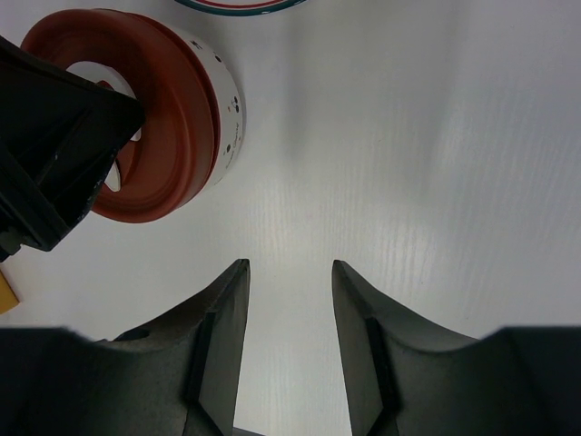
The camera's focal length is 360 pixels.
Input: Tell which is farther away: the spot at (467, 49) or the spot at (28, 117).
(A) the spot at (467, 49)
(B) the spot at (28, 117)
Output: A
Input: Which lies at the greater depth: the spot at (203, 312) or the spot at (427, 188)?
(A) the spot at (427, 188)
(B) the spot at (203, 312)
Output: A
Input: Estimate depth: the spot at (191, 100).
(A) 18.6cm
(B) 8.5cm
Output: A
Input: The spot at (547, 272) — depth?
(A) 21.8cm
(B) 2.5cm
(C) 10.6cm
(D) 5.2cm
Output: A
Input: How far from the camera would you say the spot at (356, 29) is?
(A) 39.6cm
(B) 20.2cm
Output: B
